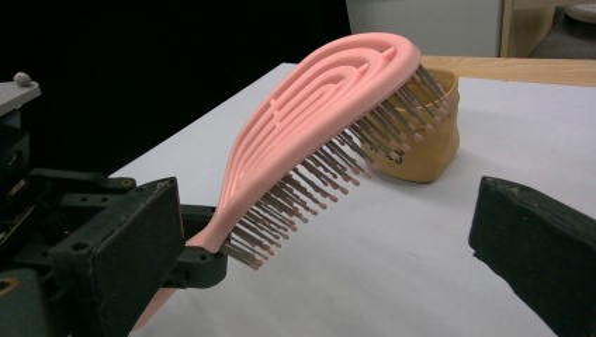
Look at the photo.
| point (108, 249) camera depth | 6 cm. |
| point (260, 277) z distance from camera | 24 cm. |
| viewer distance to point (110, 114) | 111 cm. |
